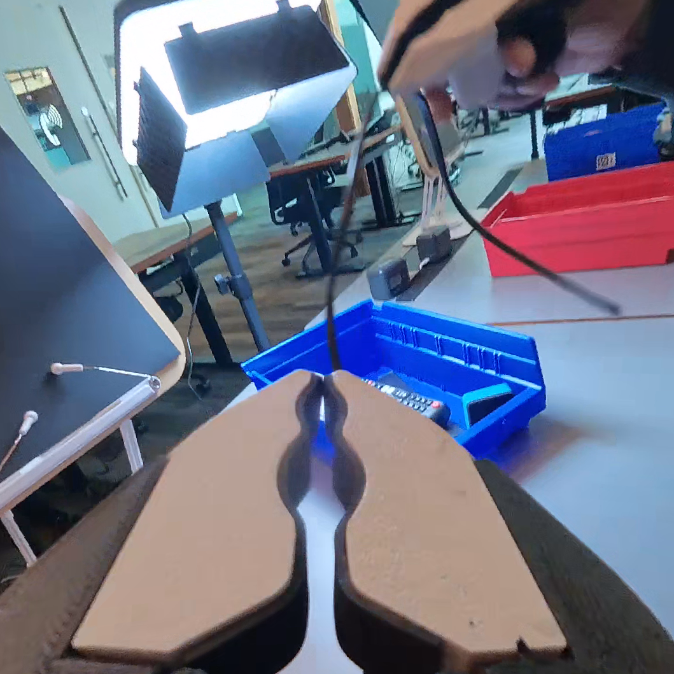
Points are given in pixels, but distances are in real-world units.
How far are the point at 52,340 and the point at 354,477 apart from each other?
1.578 feet

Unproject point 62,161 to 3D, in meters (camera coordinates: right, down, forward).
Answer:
(-2.554, -1.564, 4.968)

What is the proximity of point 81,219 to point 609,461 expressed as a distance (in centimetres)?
58.5

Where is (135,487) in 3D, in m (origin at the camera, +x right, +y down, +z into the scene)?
(-0.035, 0.026, 0.084)

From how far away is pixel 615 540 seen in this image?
0.40m

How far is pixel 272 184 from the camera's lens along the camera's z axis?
3878 mm

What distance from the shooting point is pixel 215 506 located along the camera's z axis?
0.264 feet

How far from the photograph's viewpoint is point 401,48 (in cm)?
29.3

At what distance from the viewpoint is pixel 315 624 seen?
0.39 metres

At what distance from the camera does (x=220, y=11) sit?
0.52 meters

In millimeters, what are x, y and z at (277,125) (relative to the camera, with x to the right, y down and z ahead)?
(-87, -286, 769)

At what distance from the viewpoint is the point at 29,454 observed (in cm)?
43.0

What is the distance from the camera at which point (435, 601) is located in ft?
0.21

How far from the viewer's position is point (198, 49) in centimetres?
50.6
